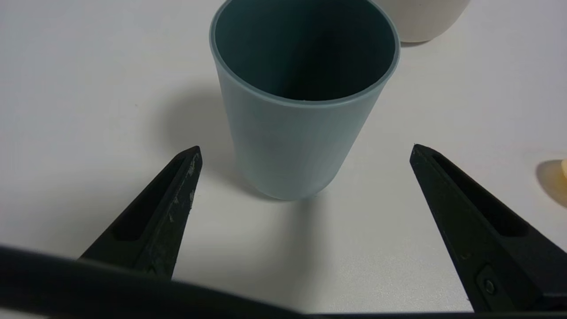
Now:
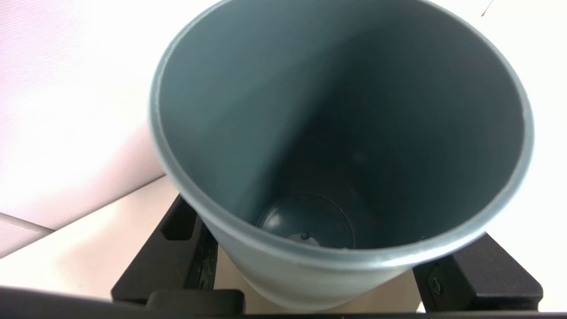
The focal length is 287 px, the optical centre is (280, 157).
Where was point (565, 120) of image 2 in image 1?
out of view
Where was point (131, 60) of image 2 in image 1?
out of view
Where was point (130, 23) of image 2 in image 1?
out of view
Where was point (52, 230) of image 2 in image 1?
out of view
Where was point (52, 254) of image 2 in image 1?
out of view
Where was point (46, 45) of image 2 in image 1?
out of view
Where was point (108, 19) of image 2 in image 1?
out of view
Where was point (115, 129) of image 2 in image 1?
out of view
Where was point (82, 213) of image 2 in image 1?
out of view
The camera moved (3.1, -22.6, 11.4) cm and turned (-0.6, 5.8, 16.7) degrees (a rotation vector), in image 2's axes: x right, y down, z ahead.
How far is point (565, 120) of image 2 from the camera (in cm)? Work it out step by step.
Same point in image 1: out of view, so can't triangulate
Depth by eye ≈ 22.4 cm
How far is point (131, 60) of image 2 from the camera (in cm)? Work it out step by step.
Same point in image 1: out of view, so can't triangulate
Depth by eye ≈ 13.0 cm
